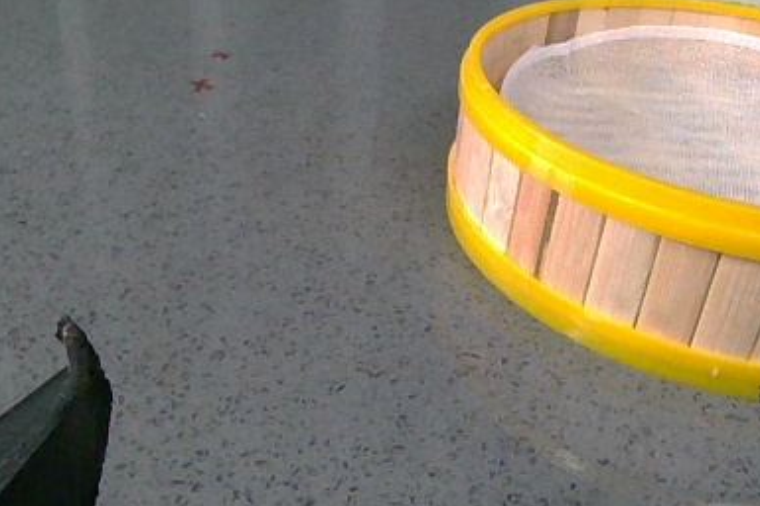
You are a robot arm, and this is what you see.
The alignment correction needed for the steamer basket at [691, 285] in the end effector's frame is 0.093 m right and 0.069 m down.
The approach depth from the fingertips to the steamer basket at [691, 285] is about 0.121 m.
